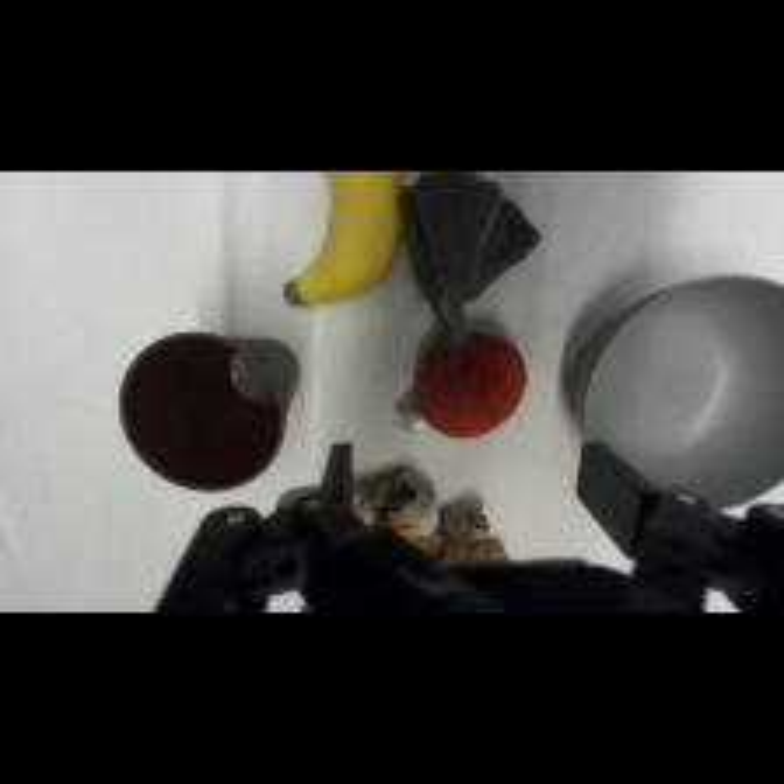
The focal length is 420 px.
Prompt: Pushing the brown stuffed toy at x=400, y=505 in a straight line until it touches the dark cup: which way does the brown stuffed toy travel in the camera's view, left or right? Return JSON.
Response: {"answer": "left"}

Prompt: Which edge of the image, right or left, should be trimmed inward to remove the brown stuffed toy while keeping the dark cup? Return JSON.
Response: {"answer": "right"}

